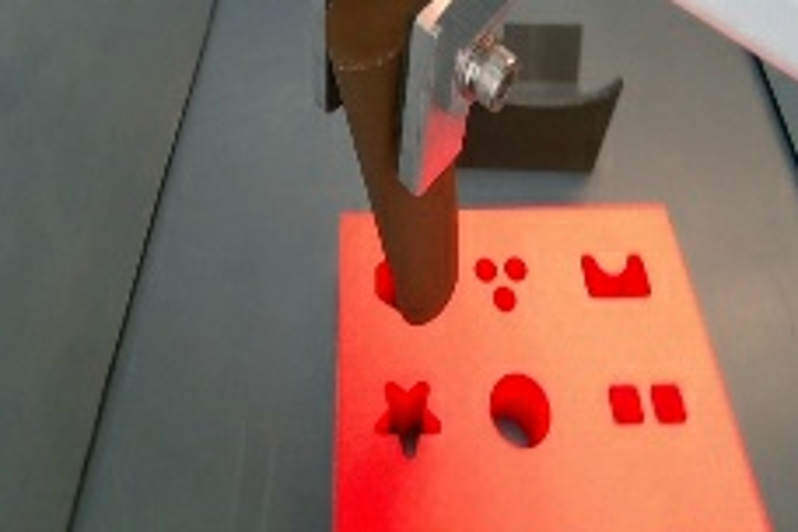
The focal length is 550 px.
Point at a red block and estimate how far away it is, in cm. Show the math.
Location: (544, 474)
Edges: (337, 439), (740, 439)
Size in pixels = 740 - 337 = 403 px
True size: about 22.8 cm
Distance = focal length * true size / size in pixels = 550 * 22.8 / 403 = 31.1 cm
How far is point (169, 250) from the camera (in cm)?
44.3
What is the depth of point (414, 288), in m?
0.22
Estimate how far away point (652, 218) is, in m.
0.38
